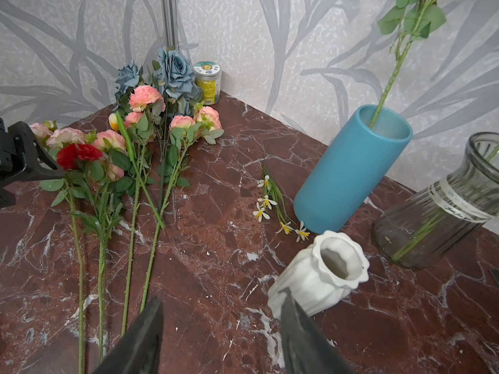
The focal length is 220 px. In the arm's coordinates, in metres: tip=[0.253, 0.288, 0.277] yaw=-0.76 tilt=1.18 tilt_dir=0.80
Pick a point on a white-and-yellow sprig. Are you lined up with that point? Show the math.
White-and-yellow sprig: at (259, 213)
Going straight down, the gripper lands at: (215, 360)
Offset right in the image ≈ 0.078 m
Offset up in the image ≈ 0.217 m
Image right, in the arm's axes = (cos(yaw), sin(yaw)) = (cos(-0.76), sin(-0.76)) = (0.725, -0.689)
Image up, in the arm's axes = (-sin(yaw), cos(yaw)) = (0.689, 0.725)
Move = offset right · image right + offset up · image up = 0.078 · (0.725, -0.689) + 0.217 · (0.689, 0.725) = (0.206, 0.104) m
Target = tip + move = (0.253, 0.288) + (0.206, 0.104) = (0.459, 0.392) m
Length of the move = √(0.206² + 0.104²) = 0.231 m
Lined up (within 0.02 m)? 0.231 ≥ 0.02, so no
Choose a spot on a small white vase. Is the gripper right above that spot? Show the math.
Small white vase: at (326, 270)
Going straight down, the gripper lands at: (215, 360)
Offset right in the image ≈ 0.097 m
Offset up in the image ≈ 0.051 m
Image right, in the arm's axes = (cos(yaw), sin(yaw)) = (cos(-0.76), sin(-0.76)) = (0.725, -0.689)
Image up, in the arm's axes = (-sin(yaw), cos(yaw)) = (0.689, 0.725)
Move = offset right · image right + offset up · image up = 0.097 · (0.725, -0.689) + 0.051 · (0.689, 0.725) = (0.105, -0.030) m
Target = tip + move = (0.253, 0.288) + (0.105, -0.030) = (0.358, 0.258) m
Length of the move = √(0.105² + (-0.030)²) = 0.109 m
Lined up (within 0.02 m)? 0.109 ≥ 0.02, so no
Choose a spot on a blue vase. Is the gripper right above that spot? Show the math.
Blue vase: at (362, 152)
Going straight down, the gripper lands at: (215, 360)
Offset right in the image ≈ 0.184 m
Offset up in the image ≈ 0.193 m
Image right, in the arm's axes = (cos(yaw), sin(yaw)) = (cos(-0.76), sin(-0.76)) = (0.725, -0.689)
Image up, in the arm's axes = (-sin(yaw), cos(yaw)) = (0.689, 0.725)
Move = offset right · image right + offset up · image up = 0.184 · (0.725, -0.689) + 0.193 · (0.689, 0.725) = (0.266, 0.013) m
Target = tip + move = (0.253, 0.288) + (0.266, 0.013) = (0.519, 0.301) m
Length of the move = √(0.266² + 0.013²) = 0.266 m
Lined up (within 0.02 m)? 0.266 ≥ 0.02, so no
